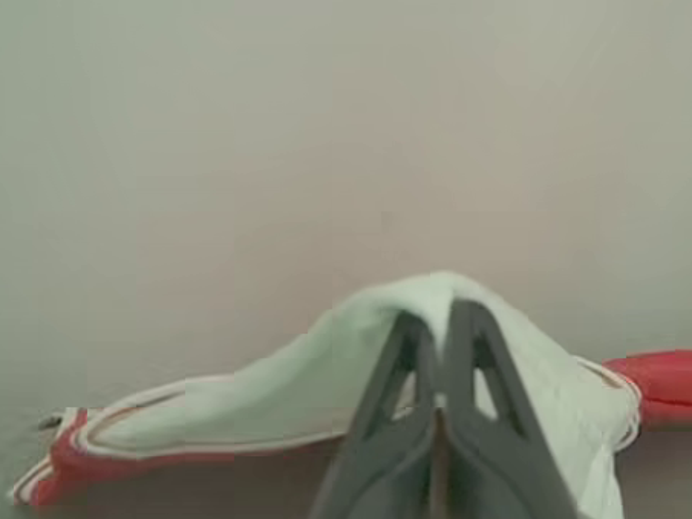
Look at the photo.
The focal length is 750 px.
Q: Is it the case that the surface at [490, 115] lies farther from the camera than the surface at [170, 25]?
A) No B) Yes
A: B
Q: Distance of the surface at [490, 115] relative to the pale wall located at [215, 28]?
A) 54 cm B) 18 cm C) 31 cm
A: B
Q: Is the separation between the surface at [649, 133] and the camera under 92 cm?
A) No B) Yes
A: B
